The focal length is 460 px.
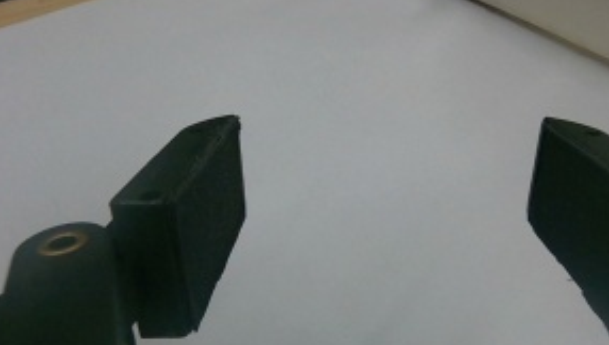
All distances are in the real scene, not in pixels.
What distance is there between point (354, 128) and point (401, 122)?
3.0 centimetres

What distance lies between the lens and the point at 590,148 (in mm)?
84

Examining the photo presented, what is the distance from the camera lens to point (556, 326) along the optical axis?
0.624 feet

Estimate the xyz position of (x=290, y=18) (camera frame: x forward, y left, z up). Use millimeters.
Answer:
(361, 10, 120)

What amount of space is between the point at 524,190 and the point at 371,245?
0.095 meters

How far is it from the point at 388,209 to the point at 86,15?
10.61 inches

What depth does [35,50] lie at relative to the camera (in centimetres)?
32.5

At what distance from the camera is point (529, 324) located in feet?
0.626

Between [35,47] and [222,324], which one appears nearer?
[222,324]

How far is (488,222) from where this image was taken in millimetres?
228

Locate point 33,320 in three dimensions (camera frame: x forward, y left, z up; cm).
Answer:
(6.1, 3.3, -1.8)

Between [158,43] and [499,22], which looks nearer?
[158,43]

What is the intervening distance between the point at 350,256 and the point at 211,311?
0.213ft

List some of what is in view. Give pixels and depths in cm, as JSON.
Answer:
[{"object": "tray", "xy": [590, 5], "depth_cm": 30.9}]

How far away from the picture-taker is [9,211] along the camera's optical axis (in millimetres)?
234

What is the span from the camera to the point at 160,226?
0.075m

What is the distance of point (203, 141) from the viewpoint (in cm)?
9.4

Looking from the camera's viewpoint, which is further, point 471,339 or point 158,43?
point 158,43
